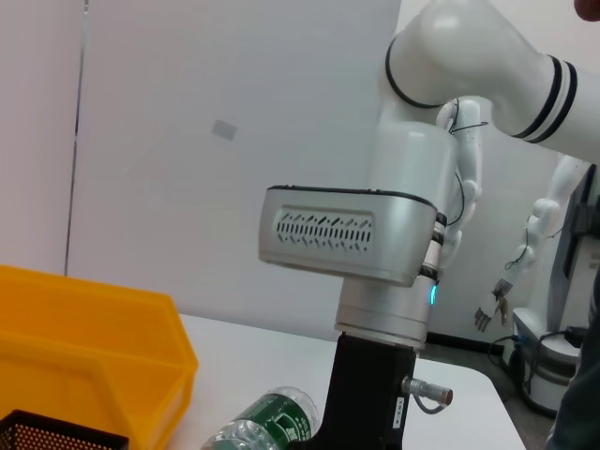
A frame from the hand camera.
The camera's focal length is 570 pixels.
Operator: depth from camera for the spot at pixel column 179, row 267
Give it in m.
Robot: ~0.792 meters
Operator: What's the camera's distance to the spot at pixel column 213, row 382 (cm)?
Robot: ~61.9 centimeters
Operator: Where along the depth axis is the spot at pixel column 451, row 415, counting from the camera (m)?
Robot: ~0.622 meters
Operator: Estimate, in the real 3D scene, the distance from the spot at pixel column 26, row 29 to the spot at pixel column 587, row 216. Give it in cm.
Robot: ~234.3 centimeters
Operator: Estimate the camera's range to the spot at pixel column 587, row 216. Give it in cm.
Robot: ~240.8 centimeters
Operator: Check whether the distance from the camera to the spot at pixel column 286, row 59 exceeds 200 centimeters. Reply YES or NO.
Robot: NO
